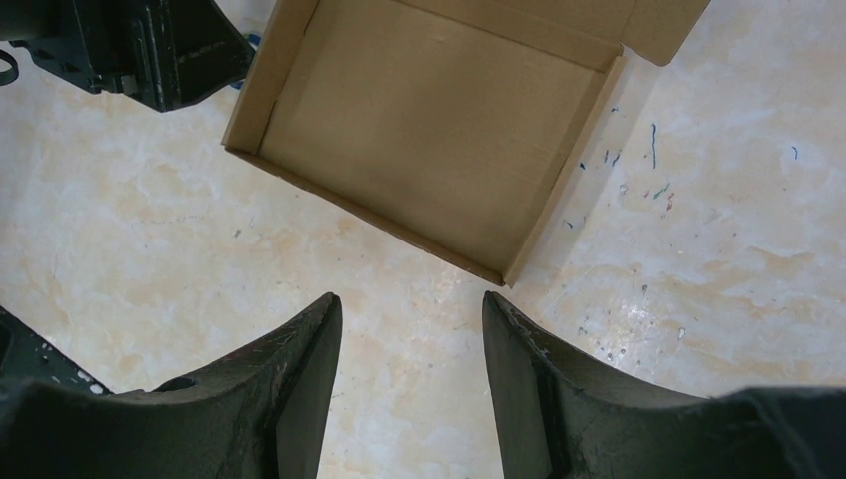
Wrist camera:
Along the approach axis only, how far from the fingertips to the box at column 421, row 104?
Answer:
16.0 centimetres ahead.
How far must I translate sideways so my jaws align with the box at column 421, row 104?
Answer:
Probably 0.3 centimetres right.
